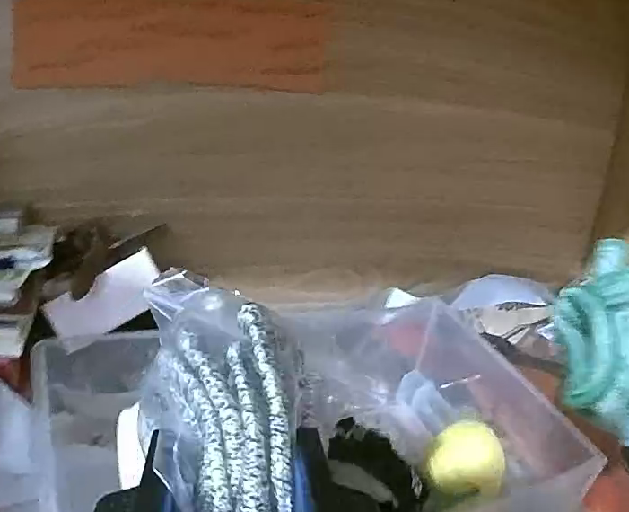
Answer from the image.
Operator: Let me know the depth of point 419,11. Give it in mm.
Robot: 376 millimeters
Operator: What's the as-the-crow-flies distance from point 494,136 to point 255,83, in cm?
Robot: 20.9 centimeters
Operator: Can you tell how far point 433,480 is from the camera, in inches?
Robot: 11.2 inches
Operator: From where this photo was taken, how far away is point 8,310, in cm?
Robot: 24.9 centimeters
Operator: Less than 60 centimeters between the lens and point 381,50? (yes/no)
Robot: yes
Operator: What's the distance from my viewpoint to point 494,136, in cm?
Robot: 44.3 centimeters
